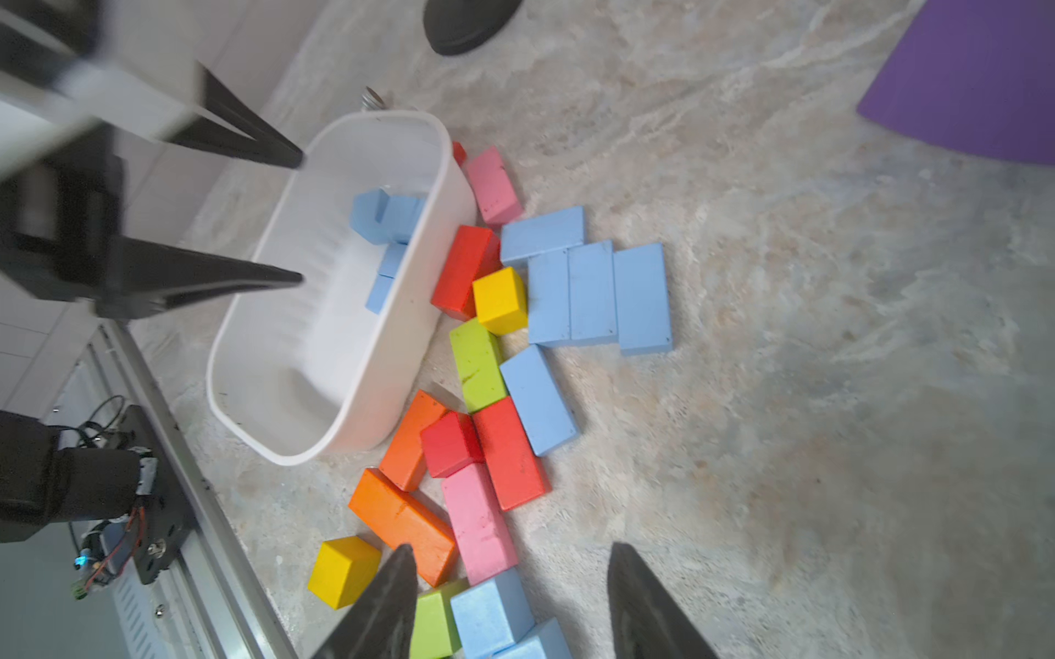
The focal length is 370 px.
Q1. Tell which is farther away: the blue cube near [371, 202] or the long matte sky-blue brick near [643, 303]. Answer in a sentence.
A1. Between the blue cube near [371, 202] and the long matte sky-blue brick near [643, 303], the greater distance from the camera belongs to the blue cube.

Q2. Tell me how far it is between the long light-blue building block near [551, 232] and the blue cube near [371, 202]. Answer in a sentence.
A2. In the real scene, the long light-blue building block near [551, 232] and the blue cube near [371, 202] are separated by 16.4cm, point to point.

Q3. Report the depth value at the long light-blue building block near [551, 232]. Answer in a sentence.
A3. The long light-blue building block near [551, 232] appears at a camera distance of 26.1cm.

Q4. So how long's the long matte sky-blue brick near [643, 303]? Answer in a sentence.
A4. The span of the long matte sky-blue brick near [643, 303] along its longest direction is 6.4cm.

